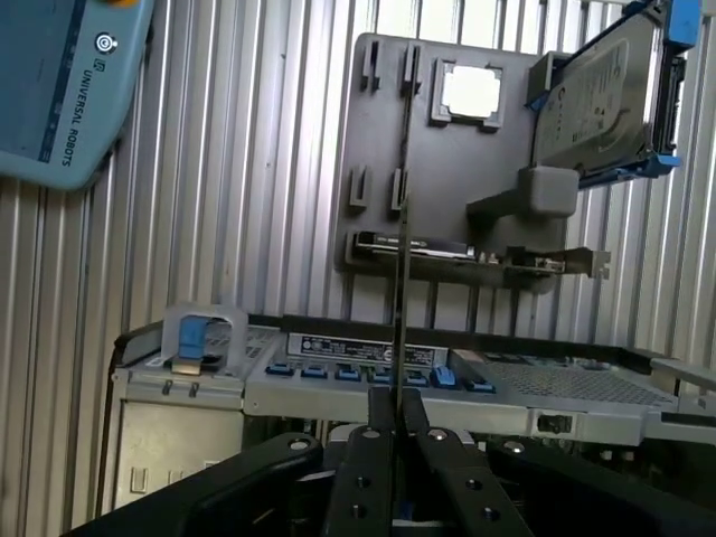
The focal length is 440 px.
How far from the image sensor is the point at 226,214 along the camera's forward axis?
1.316 ft

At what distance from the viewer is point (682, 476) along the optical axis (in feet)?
1.165

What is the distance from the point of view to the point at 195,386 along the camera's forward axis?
0.779ft

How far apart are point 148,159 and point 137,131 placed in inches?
1.10

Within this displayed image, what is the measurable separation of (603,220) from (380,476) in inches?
16.40

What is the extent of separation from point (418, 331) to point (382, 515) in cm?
32.5

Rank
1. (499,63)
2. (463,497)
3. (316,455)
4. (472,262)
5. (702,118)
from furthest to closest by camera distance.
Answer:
(702,118)
(499,63)
(472,262)
(316,455)
(463,497)

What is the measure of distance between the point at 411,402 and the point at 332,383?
0.407ft

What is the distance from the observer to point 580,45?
0.412m

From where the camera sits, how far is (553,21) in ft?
1.344

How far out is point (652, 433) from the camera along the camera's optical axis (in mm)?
267

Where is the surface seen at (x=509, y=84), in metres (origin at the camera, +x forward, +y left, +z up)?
(0.400, -0.140, 0.173)

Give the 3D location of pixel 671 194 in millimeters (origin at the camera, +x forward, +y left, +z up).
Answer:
(424, -307, 78)

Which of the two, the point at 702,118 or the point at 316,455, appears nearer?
the point at 316,455

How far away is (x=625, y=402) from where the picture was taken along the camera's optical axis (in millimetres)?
273

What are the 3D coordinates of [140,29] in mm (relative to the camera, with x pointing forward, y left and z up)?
(352, 175, 198)

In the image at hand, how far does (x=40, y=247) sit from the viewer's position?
0.391 metres

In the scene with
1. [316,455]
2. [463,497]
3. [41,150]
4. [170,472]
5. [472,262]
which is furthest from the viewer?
[41,150]

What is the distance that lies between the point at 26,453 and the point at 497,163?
1.647 ft

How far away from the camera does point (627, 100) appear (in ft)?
0.909

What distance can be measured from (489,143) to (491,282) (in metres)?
0.128

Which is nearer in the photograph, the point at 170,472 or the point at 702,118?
the point at 170,472

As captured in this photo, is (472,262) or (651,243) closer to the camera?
(472,262)
